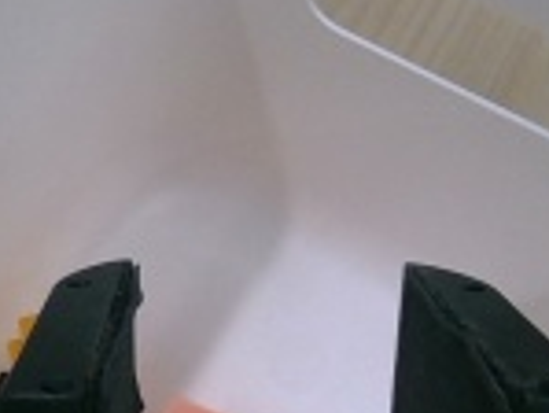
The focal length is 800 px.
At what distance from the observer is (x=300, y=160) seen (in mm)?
250

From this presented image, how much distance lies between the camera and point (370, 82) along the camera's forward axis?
0.695 feet

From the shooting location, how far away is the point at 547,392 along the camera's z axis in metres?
0.076

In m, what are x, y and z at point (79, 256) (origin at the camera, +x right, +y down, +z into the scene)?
(-0.062, 0.016, 0.248)

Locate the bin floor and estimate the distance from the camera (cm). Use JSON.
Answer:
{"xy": [263, 370], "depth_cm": 24.5}

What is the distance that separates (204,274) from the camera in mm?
257

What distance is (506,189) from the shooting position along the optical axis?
0.709ft

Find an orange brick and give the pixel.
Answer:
[16, 337]

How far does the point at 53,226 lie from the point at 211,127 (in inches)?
2.27

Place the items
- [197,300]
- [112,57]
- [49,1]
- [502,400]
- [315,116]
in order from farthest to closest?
[197,300] → [315,116] → [112,57] → [49,1] → [502,400]

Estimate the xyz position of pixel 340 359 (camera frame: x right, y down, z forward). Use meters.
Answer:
(0.020, 0.048, 0.250)

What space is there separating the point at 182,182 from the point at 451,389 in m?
0.186

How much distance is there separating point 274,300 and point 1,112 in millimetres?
110

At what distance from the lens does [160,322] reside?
24.7cm

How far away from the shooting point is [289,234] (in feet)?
0.872

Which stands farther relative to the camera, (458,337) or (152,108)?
(152,108)

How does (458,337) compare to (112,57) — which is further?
(112,57)

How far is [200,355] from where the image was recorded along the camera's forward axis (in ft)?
0.801
